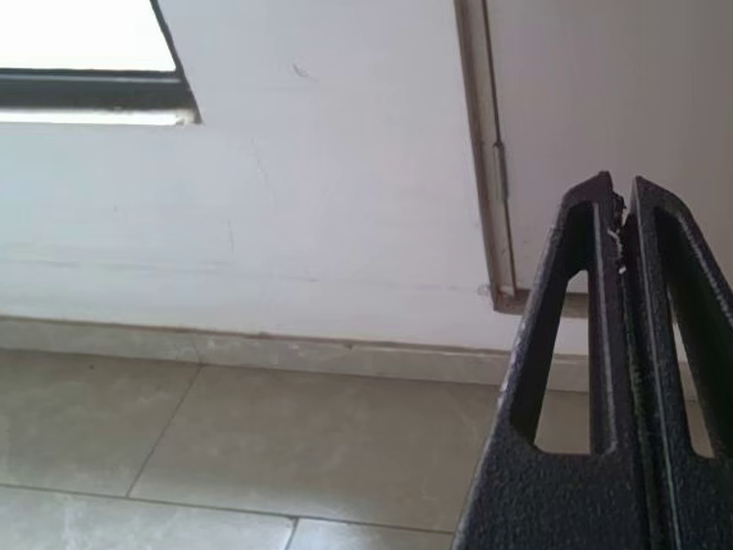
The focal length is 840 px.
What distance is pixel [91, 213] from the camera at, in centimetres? Close to 151.6 centimetres.
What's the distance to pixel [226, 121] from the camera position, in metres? Looks like 1.287 metres.
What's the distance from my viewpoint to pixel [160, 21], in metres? Its depth is about 1.199 metres.
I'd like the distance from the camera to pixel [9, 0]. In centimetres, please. Maybe 135.3 centimetres.
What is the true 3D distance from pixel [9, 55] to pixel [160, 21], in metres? Around 0.352 metres, point to point.
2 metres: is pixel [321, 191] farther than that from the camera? nope
